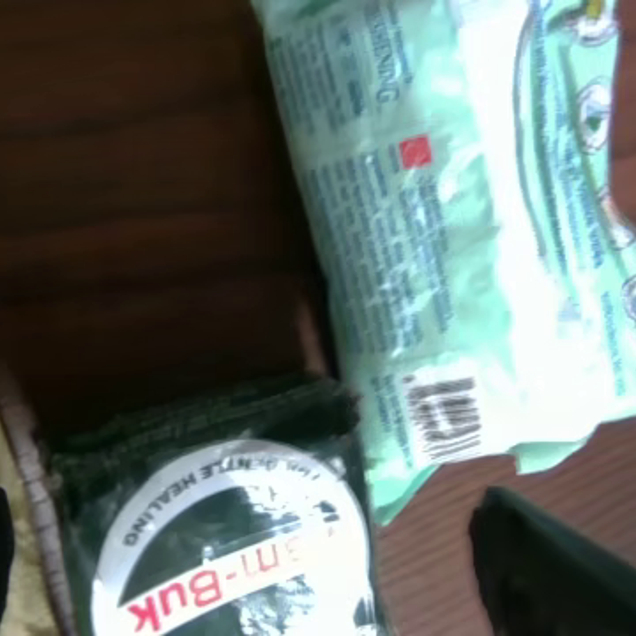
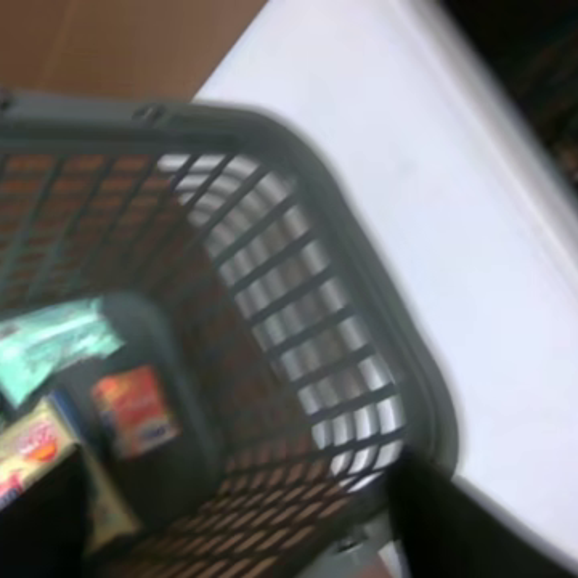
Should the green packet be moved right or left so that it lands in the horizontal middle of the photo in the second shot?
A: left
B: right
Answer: B
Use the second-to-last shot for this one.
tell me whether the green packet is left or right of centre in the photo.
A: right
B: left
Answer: B
